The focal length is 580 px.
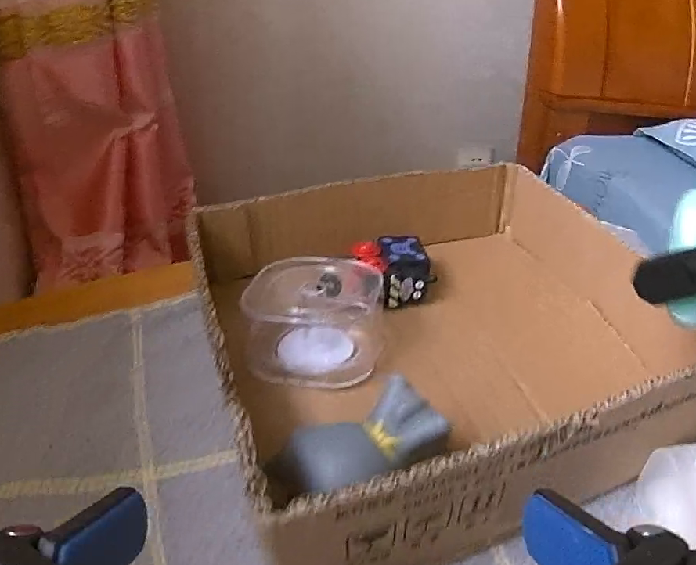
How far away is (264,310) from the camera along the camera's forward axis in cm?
30.3

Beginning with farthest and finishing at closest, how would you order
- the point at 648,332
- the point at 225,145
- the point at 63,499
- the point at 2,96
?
the point at 225,145 → the point at 2,96 → the point at 648,332 → the point at 63,499

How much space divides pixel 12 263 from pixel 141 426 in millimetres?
510

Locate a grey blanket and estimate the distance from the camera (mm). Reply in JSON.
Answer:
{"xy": [52, 424], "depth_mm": 305}

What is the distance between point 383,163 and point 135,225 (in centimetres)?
59.8

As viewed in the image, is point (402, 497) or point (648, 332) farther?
point (648, 332)

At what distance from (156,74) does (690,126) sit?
0.949 m

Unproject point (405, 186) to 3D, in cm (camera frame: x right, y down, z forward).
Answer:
(4.2, -7.1, 42.5)

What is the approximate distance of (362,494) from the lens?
18.6 centimetres

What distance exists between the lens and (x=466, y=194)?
446 mm

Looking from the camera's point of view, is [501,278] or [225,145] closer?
[501,278]

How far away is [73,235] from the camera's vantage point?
726 millimetres

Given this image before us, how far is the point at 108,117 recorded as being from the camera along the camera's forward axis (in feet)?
2.236

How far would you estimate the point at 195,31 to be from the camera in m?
0.951

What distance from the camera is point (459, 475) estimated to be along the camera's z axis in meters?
0.200

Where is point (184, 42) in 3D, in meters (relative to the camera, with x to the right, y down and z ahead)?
(-0.286, -0.435, 0.954)

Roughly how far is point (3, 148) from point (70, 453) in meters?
0.587

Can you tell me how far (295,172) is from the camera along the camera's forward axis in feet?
3.788

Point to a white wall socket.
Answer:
(474, 156)
